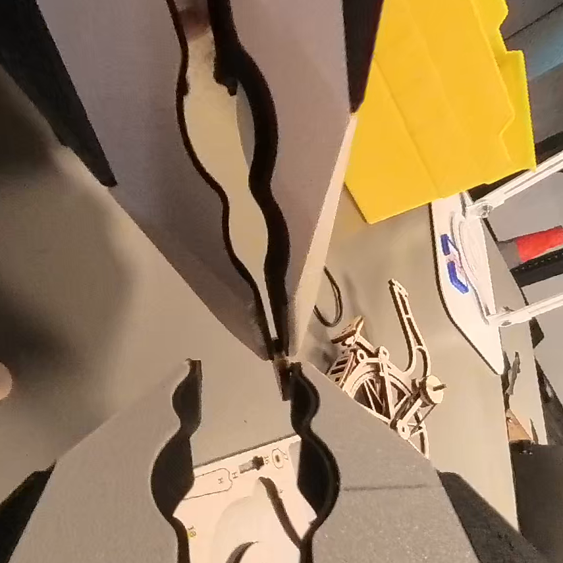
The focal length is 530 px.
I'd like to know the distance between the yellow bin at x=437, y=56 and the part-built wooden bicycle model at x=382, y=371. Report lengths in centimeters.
16.4 centimeters.
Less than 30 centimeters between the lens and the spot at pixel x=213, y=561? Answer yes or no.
Yes.
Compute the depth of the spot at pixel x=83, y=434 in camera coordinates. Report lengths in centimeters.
14.3 centimeters.
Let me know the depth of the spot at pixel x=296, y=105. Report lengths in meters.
0.135 meters.
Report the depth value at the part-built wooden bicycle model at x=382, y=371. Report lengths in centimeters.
28.0 centimeters.
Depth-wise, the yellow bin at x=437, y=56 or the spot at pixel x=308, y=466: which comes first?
The spot at pixel x=308, y=466.
